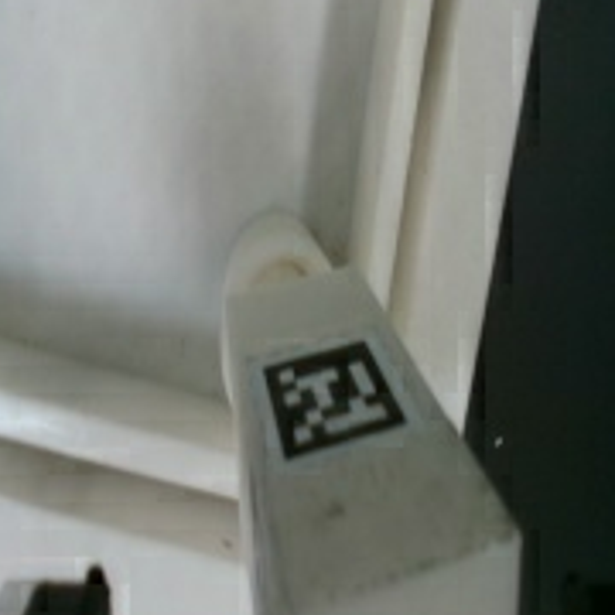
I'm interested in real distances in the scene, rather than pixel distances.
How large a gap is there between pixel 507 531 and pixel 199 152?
0.111m

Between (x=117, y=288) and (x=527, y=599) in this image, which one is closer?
(x=117, y=288)

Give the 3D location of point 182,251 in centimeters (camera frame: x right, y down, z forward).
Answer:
(-3.6, -0.9, 15.7)

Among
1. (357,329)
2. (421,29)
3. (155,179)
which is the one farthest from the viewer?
(155,179)

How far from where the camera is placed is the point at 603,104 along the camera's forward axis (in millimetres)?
173

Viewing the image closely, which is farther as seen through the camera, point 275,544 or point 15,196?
point 15,196

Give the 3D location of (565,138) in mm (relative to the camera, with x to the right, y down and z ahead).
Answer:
(81, -30, 172)

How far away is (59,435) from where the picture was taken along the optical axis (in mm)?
133

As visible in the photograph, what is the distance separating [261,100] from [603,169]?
11.0 centimetres

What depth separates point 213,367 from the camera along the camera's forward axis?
0.161 meters

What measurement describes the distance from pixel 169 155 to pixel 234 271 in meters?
0.026

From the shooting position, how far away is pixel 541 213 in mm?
173

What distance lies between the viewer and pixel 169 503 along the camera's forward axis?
143 mm

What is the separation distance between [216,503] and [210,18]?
0.075m

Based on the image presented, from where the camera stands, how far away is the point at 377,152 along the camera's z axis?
14.2 centimetres

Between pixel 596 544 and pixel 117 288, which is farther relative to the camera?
pixel 596 544

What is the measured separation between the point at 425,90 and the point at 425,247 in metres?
0.022

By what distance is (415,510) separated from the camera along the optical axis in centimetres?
7.1

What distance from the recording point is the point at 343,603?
0.064 metres

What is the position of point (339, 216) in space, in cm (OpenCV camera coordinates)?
(1.0, -1.5, 16.2)

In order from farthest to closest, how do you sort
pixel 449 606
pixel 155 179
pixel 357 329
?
pixel 155 179 → pixel 357 329 → pixel 449 606

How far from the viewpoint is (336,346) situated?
0.102 m

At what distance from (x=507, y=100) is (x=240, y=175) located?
0.238 feet
